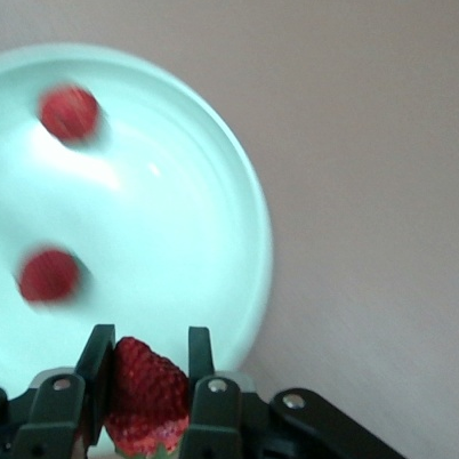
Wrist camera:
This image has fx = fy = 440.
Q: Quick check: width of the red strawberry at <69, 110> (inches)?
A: Around 1.1 in.
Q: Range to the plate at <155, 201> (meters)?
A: Around 0.243 m.
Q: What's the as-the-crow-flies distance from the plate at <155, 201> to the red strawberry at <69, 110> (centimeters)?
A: Around 6.6 cm.
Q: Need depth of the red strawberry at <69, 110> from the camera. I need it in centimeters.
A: Around 21.9 cm.
